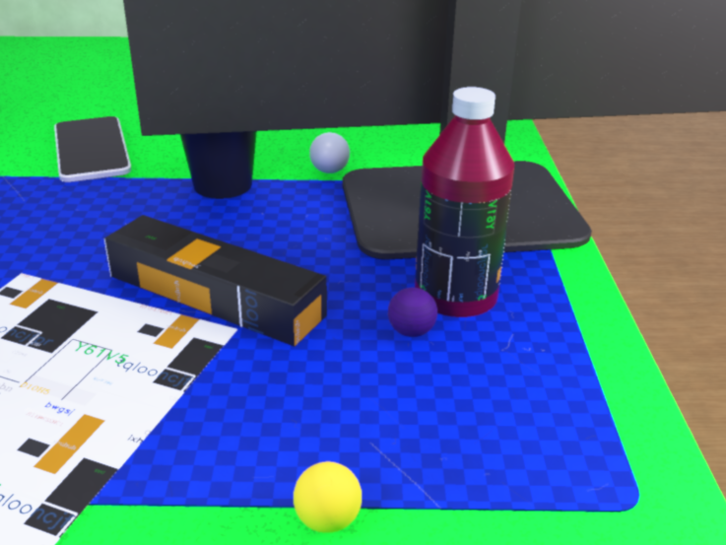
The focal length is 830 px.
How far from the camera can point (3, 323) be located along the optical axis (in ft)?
2.147

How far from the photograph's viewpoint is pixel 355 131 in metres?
0.985

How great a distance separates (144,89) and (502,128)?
0.316m

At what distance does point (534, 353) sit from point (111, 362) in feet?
1.042

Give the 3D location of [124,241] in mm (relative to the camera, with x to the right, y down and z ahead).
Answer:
(-197, -25, 685)

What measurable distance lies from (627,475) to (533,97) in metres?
0.371

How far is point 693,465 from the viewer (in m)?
0.544

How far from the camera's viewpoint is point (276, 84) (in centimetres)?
72.2

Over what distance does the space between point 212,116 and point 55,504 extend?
36.2 centimetres

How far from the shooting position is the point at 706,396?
69.92 inches

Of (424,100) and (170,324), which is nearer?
(170,324)

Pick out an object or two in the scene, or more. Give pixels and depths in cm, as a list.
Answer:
- ball (329, 153): 85.7 cm
- box (219, 278): 64.2 cm
- monitor (427, 51): 72.6 cm

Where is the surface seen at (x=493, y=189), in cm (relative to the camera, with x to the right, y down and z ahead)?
(9.6, -6.1, 61.4)

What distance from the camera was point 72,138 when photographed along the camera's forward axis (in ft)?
3.057

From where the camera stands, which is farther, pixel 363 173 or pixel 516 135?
pixel 516 135

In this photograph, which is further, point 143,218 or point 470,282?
point 143,218

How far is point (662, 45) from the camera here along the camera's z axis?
2.473 ft

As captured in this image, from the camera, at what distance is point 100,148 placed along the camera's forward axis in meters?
0.911
